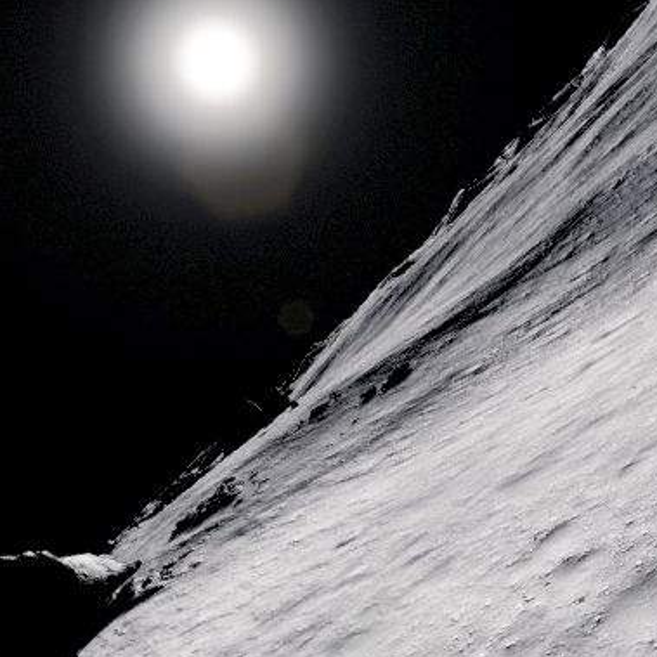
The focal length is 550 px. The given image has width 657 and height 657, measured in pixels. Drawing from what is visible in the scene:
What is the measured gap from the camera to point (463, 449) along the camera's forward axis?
1599 centimetres

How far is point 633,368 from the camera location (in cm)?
1199

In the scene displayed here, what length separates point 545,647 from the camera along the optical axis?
15.4ft

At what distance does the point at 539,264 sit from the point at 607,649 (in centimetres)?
3986

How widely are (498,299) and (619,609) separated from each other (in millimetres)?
38659

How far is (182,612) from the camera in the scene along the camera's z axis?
59.8ft

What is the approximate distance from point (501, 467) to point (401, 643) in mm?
5732

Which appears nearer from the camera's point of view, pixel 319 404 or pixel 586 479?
pixel 586 479

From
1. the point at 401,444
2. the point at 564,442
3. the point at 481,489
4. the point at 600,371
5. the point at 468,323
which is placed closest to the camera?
the point at 564,442

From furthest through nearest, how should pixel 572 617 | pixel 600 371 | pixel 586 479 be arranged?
pixel 600 371 → pixel 586 479 → pixel 572 617

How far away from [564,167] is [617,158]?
2558 cm

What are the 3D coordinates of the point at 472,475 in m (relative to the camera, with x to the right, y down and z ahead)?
(3.32, 3.48, 12.58)

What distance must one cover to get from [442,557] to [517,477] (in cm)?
234

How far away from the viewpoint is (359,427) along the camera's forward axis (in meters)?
33.8

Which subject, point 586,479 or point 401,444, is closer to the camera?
point 586,479

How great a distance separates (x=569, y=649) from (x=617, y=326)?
15929 mm

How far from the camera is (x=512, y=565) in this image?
6.64 metres

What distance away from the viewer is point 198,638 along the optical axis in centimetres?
1408

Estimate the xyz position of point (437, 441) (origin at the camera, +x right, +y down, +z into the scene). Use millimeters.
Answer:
(4049, 4312, 20347)

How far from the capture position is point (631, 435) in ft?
26.8

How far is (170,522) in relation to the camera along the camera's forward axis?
42.0 metres

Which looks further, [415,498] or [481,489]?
[415,498]

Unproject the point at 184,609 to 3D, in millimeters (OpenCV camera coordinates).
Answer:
(-5102, 10022, 18571)
